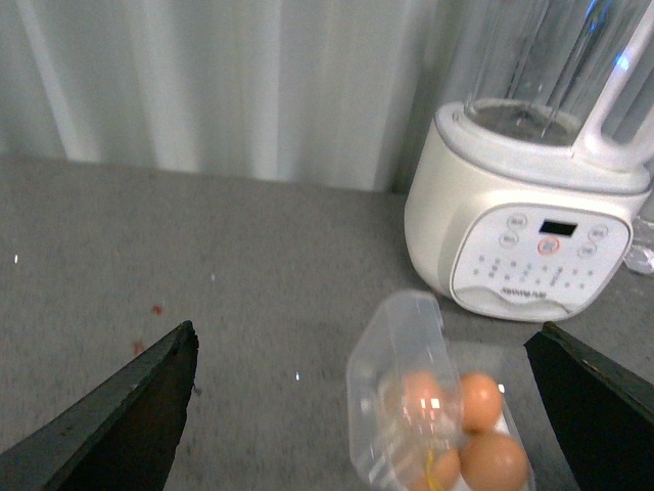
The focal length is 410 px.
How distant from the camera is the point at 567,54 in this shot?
0.387 metres

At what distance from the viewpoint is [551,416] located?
0.092 meters

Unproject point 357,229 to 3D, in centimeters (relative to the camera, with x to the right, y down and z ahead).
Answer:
(4.2, -3.1, 56.6)

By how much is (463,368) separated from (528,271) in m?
0.111

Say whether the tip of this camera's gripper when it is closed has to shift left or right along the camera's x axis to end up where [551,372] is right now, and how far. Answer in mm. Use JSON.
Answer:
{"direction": "right", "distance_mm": 42}

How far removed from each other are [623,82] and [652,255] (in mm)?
308

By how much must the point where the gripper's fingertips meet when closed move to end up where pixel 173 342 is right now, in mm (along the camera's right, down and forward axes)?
(-42, -2, -13)

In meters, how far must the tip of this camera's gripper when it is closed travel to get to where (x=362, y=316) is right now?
0.331

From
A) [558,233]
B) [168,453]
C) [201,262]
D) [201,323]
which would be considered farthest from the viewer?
[201,262]

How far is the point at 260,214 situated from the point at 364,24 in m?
0.279

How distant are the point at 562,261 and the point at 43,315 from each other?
48.5cm

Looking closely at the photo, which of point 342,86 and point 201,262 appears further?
point 342,86

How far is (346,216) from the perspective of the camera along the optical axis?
595 mm

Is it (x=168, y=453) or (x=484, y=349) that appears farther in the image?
(x=484, y=349)

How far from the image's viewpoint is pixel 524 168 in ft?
1.146

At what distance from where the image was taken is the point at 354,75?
0.550 meters

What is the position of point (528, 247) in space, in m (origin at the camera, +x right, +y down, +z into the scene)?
(0.183, -0.004, 0.366)

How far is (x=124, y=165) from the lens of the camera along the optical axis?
2.091 ft

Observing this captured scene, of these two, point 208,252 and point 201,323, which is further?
point 208,252

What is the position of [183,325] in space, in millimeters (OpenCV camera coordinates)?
(-35, 18, 101)

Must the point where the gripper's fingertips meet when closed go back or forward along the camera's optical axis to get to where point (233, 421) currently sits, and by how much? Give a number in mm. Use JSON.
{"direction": "forward", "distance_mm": 215}

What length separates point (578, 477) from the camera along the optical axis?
8.5 centimetres

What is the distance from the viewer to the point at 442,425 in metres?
0.204

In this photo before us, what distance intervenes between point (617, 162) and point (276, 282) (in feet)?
1.145

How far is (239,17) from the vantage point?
0.502 metres

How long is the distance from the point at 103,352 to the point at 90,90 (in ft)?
1.311

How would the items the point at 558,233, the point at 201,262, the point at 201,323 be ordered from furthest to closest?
the point at 201,262 > the point at 201,323 > the point at 558,233
